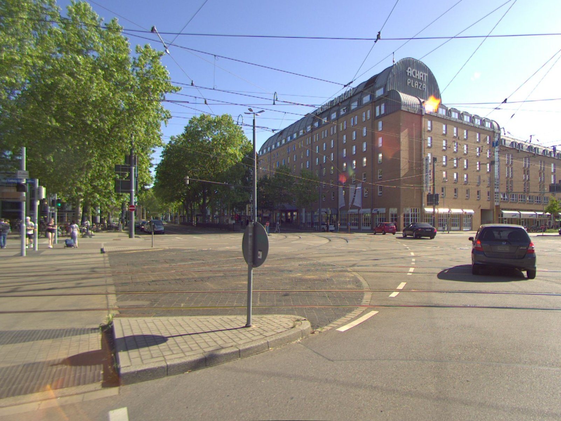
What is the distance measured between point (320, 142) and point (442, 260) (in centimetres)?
6825

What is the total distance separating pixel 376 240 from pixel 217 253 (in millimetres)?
13226

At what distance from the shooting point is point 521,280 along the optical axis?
28.5 feet

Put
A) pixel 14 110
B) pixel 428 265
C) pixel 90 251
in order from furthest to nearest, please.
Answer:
1. pixel 14 110
2. pixel 90 251
3. pixel 428 265

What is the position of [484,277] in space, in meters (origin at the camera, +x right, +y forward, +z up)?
(5.59, 9.21, -1.76)

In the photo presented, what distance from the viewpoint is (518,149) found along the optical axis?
252 feet

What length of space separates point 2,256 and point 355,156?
59.8m

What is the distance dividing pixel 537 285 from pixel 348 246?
1172cm

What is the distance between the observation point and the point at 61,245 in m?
19.8

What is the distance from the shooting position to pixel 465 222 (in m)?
65.8

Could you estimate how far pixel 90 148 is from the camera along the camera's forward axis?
3154 cm

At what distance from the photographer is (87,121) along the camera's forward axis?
2871 centimetres

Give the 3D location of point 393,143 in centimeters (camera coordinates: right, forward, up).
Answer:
(1892, 5710, 1079)

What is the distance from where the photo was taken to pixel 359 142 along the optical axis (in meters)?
65.5

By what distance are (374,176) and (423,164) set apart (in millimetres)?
8411

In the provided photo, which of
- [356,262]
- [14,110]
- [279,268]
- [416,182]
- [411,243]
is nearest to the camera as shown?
[279,268]

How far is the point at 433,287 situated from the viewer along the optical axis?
26.6ft

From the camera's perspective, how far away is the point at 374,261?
12.8 meters

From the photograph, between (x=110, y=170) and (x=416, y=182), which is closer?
(x=110, y=170)

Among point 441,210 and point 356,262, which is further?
point 441,210

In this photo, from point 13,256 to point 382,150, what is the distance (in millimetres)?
54884

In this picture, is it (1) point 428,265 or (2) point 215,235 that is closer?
(1) point 428,265

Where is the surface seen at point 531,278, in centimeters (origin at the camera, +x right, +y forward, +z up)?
(670, 893, -175)
